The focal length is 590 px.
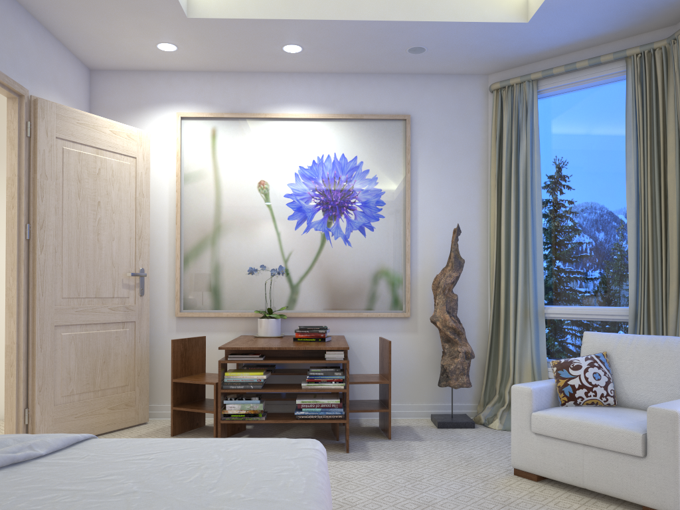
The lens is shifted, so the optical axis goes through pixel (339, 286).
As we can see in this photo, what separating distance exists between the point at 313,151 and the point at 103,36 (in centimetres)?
152

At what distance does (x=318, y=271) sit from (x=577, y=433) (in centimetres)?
216

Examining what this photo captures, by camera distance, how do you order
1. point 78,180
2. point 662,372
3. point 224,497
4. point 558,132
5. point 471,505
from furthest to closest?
point 558,132 → point 78,180 → point 662,372 → point 471,505 → point 224,497

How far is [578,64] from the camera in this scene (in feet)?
12.4

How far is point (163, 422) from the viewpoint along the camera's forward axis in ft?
13.5

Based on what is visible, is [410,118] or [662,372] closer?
[662,372]

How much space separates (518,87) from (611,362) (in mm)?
2088

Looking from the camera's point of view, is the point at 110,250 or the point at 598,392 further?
the point at 110,250

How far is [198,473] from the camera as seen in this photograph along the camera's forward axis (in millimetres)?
1284

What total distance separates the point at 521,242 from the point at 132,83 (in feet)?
9.76

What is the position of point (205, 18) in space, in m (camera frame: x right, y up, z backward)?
(-0.78, 1.56, -3.42)

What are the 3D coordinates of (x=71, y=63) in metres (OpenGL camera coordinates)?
(-1.79, 1.48, -3.91)

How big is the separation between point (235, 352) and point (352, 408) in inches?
31.6

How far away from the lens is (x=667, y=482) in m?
2.33

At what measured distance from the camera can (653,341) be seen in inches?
112

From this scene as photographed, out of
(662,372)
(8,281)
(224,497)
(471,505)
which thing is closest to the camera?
(224,497)

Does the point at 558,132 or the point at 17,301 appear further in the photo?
the point at 558,132

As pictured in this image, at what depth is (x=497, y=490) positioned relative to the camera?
2.71 metres

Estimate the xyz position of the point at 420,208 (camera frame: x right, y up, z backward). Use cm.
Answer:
(59, 56, -427)

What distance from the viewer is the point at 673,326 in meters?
3.38

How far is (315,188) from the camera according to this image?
424cm

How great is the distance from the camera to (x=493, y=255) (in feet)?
13.8

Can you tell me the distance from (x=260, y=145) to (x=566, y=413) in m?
2.73
